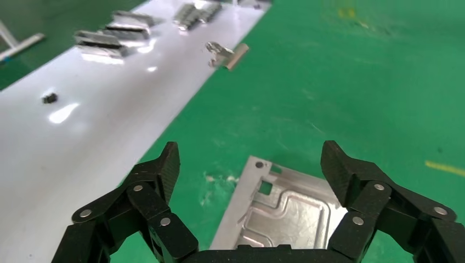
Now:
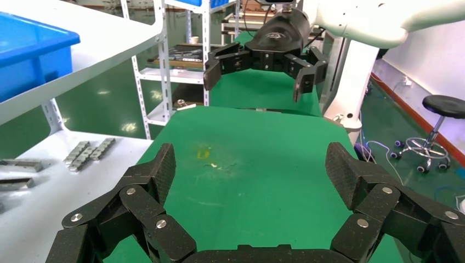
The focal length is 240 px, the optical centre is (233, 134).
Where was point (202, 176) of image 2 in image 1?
[350, 33]
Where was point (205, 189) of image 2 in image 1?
[359, 47]
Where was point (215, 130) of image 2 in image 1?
out of view
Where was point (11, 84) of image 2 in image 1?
out of view
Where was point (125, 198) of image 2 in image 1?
on the gripper
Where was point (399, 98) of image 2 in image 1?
out of view
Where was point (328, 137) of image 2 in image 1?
out of view
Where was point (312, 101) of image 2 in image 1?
out of view
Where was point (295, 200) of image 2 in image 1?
out of view
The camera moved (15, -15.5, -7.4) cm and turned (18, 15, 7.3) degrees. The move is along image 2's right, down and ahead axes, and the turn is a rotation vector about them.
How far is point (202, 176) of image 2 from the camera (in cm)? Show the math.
Match in image 1: (350, 33)
Lens distortion: small
Without the rotation = (350, 33) rotated by (-18, -15, -7.3) degrees = (267, 110)
Shift in y = 110 − 176 = -66 px
Pixels from centre = 110 − 134 = -24 px
Depth = (focal length × move down − pixels from centre × move ahead) / shift = (240 × (-15.5) − (-24) × (-7.4)) / (-66) = (-3720 − 177.6) / (-66) = -3897.6 / (-66) = 59.1 cm
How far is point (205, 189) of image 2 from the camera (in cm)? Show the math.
Match in image 1: (359, 47)
Lens distortion: small
Without the rotation = (359, 47) rotated by (-18, -15, -7.3) degrees = (276, 121)
Shift in x = 276 − 205 = 71 px
Pixels from centre = 276 − 233 = 43 px
Depth = (focal length × move right − pixels from centre × move ahead) / shift = (240 × 15 − 43 × (-7.4)) / 71 = (3600 − (-318.2)) / 71 = 3918.2 / 71 = 55.2 cm
